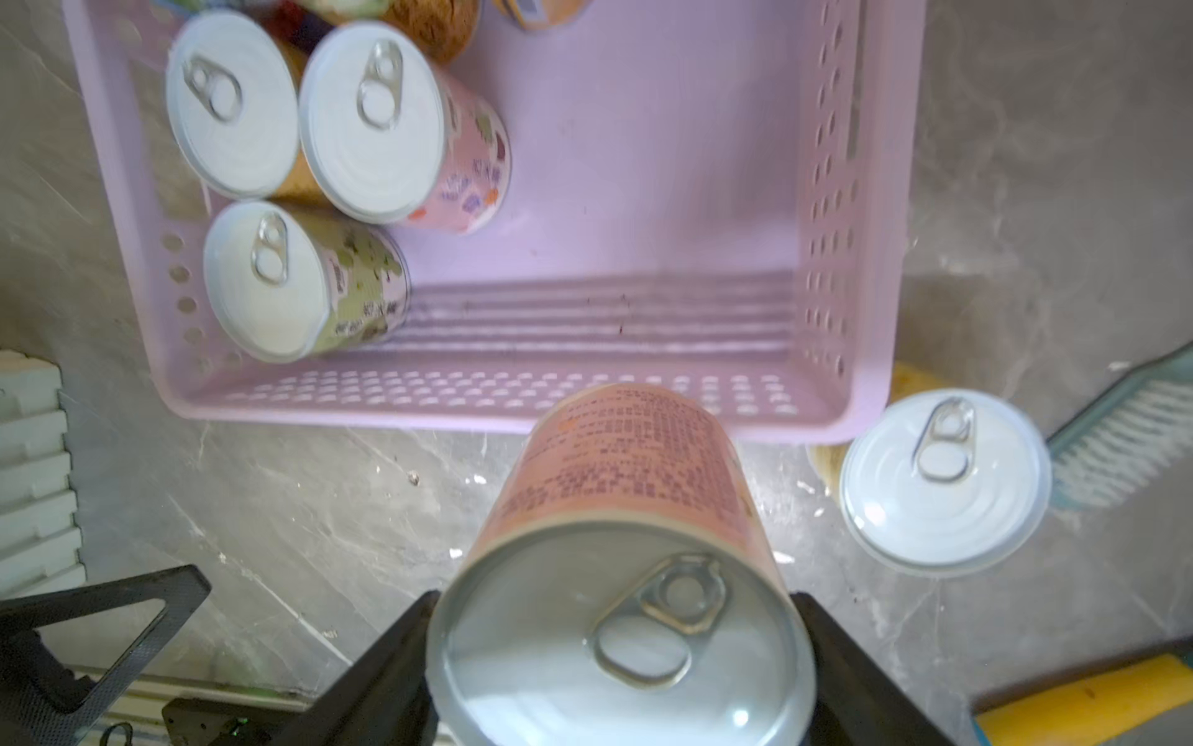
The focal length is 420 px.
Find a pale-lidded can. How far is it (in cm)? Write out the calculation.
Location: (619, 628)
Opposite edges: (465, 564), (775, 564)
Size in pixels = 775 − 465 = 310 px
Real size ≈ 5.8 cm
Distance = focal length × real size ÷ size in pixels = 420 × 5.8 ÷ 310 = 7.9 cm
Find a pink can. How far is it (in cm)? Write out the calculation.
Location: (404, 138)
Opposite edges: (341, 209), (450, 76)
Size in pixels = √((450 − 341)² + (209 − 76)²) = 172 px
Real size ≈ 7.8 cm
Distance = focal length × real size ÷ size in pixels = 420 × 7.8 ÷ 172 = 19.0 cm
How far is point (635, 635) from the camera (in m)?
0.08
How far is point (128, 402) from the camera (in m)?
0.34
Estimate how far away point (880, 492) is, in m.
0.18
